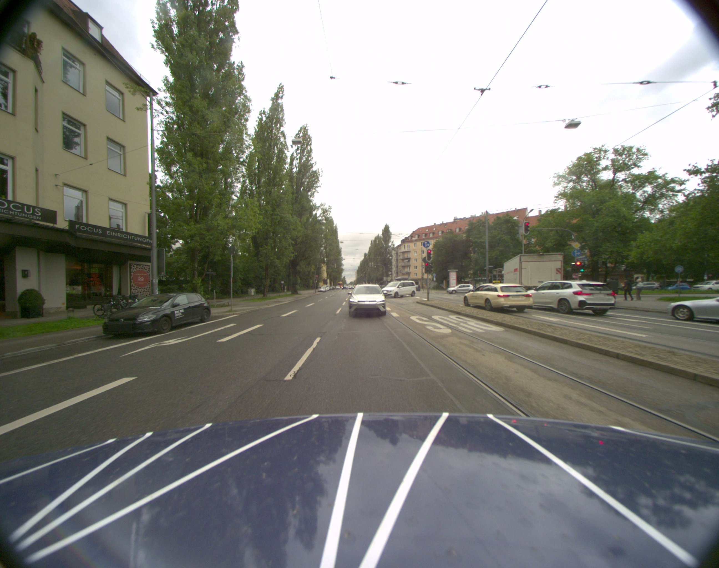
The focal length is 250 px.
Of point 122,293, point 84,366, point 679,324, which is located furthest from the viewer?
point 122,293

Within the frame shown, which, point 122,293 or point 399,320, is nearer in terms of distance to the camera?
point 399,320

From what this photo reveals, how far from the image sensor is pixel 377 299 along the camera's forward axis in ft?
40.6

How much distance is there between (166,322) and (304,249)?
3171cm

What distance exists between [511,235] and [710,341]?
54.7 m

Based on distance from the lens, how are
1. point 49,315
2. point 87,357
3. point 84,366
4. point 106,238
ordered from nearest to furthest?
1. point 84,366
2. point 87,357
3. point 49,315
4. point 106,238

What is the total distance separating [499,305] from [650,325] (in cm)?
499

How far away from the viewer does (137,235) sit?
18708mm

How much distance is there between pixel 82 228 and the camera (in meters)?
15.3

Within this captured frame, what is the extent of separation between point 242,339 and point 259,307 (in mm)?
12266

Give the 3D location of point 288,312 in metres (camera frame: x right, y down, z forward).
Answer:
(-4.68, 1.64, 16.29)

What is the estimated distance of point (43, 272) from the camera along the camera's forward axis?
1392 centimetres

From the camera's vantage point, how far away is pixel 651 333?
25.2ft

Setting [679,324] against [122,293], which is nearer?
[679,324]

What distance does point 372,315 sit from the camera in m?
13.0

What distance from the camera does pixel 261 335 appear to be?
8.81 m

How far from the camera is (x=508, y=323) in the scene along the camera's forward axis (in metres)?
8.94

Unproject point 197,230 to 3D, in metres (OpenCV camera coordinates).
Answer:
(-10.51, -3.63, 16.24)

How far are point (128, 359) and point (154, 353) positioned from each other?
0.57 meters

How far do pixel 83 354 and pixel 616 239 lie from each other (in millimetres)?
61123

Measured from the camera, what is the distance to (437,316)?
40.6 ft

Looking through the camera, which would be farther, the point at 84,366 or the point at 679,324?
the point at 679,324

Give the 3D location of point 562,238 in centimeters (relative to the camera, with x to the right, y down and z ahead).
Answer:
(3631, -871, 4546)
